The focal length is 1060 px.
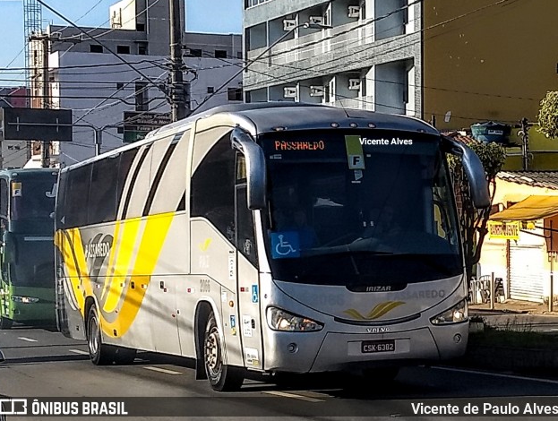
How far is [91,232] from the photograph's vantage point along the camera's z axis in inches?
742

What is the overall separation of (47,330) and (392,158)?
56.2 feet

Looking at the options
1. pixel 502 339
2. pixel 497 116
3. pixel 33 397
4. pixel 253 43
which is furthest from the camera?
pixel 253 43

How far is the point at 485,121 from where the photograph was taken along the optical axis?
1663 inches

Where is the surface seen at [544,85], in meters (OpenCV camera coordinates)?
(10.85, -5.11, 43.37)

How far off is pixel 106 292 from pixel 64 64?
58.6 m

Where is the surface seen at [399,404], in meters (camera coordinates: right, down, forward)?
(1.34, 2.16, 11.79)

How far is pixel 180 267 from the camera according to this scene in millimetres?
14180

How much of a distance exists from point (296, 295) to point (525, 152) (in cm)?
2387

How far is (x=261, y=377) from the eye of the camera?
576 inches

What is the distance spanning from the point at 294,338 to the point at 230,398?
5.42 feet

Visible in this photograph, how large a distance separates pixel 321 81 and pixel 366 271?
3704 cm

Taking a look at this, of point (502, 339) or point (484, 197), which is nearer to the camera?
point (484, 197)

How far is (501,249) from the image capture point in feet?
106

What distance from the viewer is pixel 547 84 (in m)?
43.5

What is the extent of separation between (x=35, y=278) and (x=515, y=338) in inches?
546

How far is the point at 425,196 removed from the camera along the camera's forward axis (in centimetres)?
1227

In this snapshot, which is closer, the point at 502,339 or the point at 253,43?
the point at 502,339

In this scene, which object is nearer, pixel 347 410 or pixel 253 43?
pixel 347 410

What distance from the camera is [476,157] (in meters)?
12.4

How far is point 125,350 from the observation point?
18.2 metres

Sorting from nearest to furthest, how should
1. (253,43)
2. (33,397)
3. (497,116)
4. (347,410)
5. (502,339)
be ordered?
(347,410) < (33,397) < (502,339) < (497,116) < (253,43)

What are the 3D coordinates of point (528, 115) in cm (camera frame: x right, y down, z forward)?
(1019, -389, 4322)
